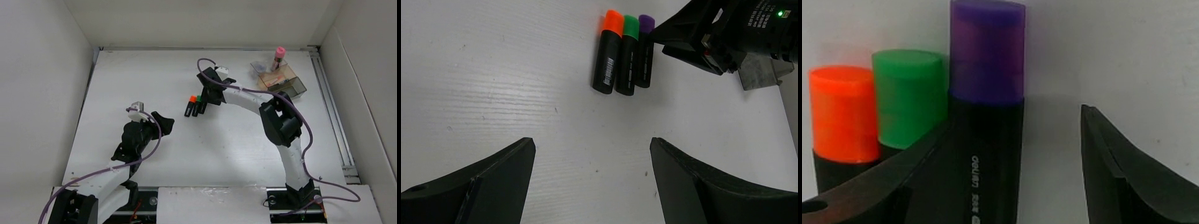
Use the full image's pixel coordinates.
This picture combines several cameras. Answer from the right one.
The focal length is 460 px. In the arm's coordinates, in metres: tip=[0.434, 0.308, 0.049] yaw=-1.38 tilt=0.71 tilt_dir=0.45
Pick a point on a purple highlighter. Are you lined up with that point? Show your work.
Purple highlighter: pixel (985, 160)
Where the gripper would land, going straight down: (1036, 106)
Gap right in the picture ≈ -0.015 m
Gap up in the picture ≈ -0.015 m
Picture right, in the arm's axes = (cos(yaw), sin(yaw)) = (cos(-1.38), sin(-1.38)) = (0.190, -0.982)
Picture up, in the arm's axes = (-sin(yaw), cos(yaw)) = (0.982, 0.190)
Move = gap right × picture right + gap up × picture up = -0.015 × (0.190, -0.982) + (-0.015) × (0.982, 0.190) = (-0.018, 0.012) m
New position = tip + move = (0.434, 0.308) + (-0.018, 0.012) = (0.416, 0.320) m
Distance to move = √((-0.018)² + 0.012²) = 0.022 m
Lined up (within 0.02 m)? 0.022 ≥ 0.02, so no
